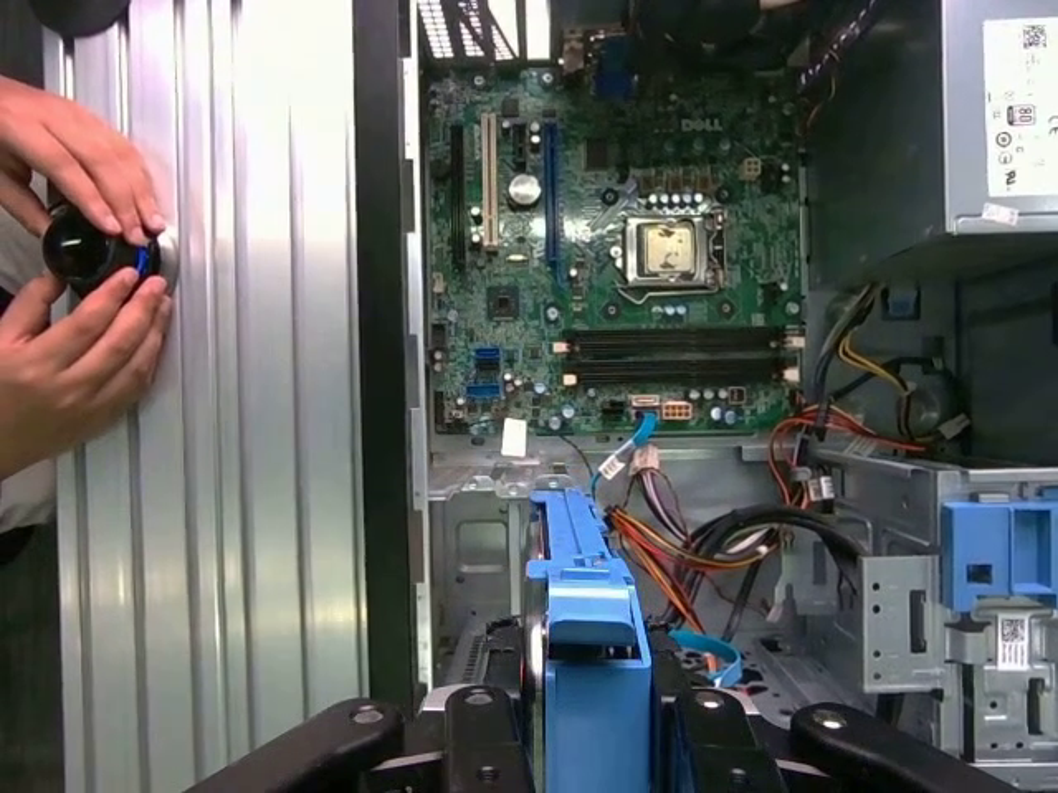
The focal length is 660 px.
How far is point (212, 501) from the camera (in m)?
0.460
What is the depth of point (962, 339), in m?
0.433
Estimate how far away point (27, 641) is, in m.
1.343
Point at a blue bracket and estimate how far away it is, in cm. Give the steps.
Pixel: (597, 664)
Edge pixels: (548, 645), (645, 636)
Span in the image = sqrt((645 - 548)**2 + (645 - 636)**2) = 97 px
Physical span ~ 2.0 cm
Depth = focal length * physical span / span in the image = 660 * 2.0 / 97 = 13.6 cm
